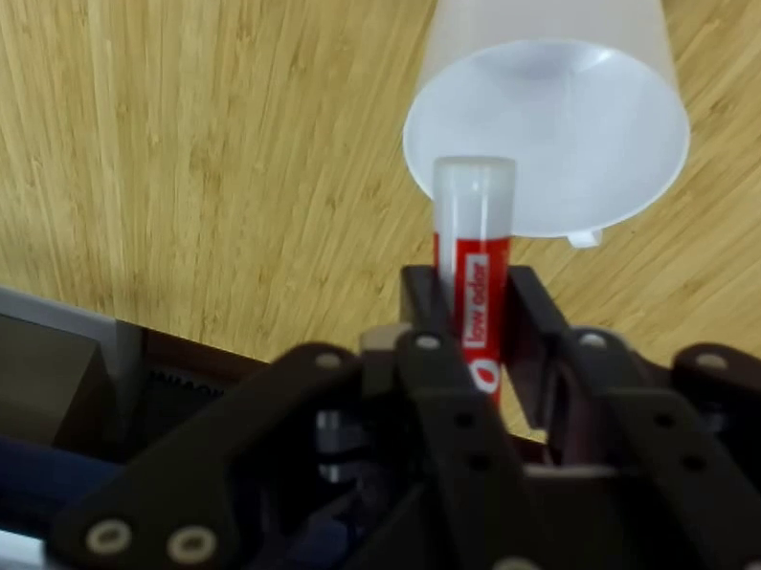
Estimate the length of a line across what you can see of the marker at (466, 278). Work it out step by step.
Physical size: about 1.5 cm
Edge pixels: (438, 277), (505, 280)
Apparent size = sqrt((505 - 438)^2 + (280 - 277)^2) = 67 px
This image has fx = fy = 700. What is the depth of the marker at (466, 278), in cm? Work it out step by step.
Distance from the camera = focal length * physical size / apparent size = 700 * 1.5 / 67 = 15.7 cm
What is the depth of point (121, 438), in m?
0.945
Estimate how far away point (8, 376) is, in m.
0.693
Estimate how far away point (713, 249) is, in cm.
33.2
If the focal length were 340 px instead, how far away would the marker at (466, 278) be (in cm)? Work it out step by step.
Distance from the camera = focal length * physical size / apparent size = 340 * 1.5 / 67 = 7.6 cm
